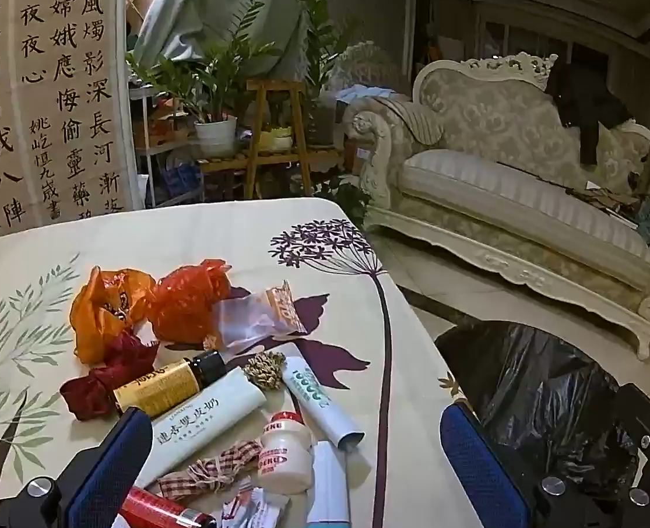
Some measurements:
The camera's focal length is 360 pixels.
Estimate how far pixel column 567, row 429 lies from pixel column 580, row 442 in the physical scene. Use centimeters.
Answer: about 2.6 centimeters
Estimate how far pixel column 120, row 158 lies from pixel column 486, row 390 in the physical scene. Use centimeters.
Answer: about 111.3 centimeters
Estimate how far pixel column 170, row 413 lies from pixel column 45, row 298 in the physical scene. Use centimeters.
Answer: about 21.1 centimeters
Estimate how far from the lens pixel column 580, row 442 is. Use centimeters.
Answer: about 30.9 centimeters
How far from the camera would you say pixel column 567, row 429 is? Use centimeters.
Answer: about 32.3 centimeters
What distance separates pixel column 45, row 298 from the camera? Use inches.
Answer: about 10.5 inches
